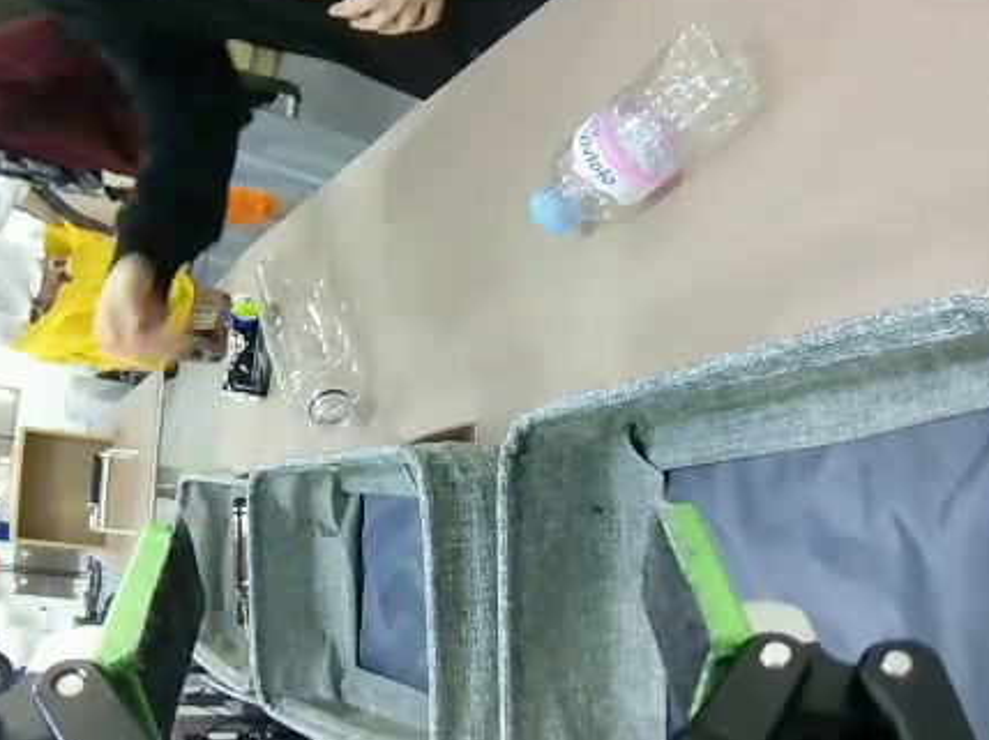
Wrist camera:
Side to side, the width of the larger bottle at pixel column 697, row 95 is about fifty-five millimetres.
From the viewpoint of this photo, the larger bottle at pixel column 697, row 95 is four hundred eighteen millimetres away.
